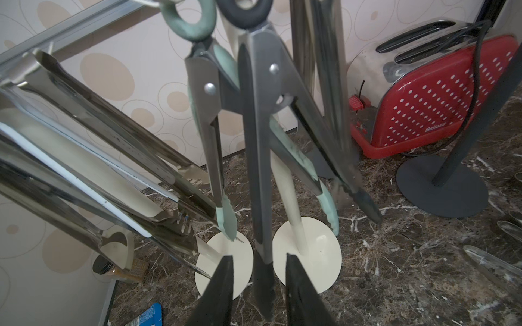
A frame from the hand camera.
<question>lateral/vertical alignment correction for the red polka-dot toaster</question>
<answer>right 270 mm, then up 55 mm</answer>
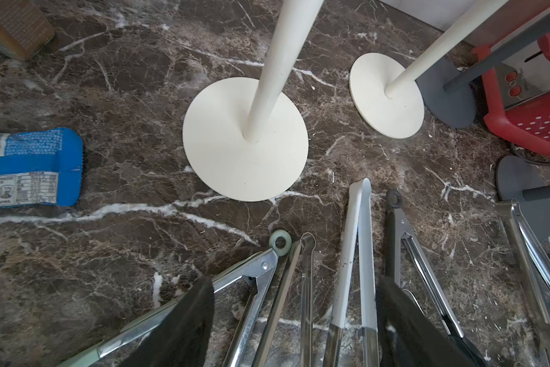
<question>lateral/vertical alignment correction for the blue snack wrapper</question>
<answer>left 208 mm, then up 4 mm</answer>
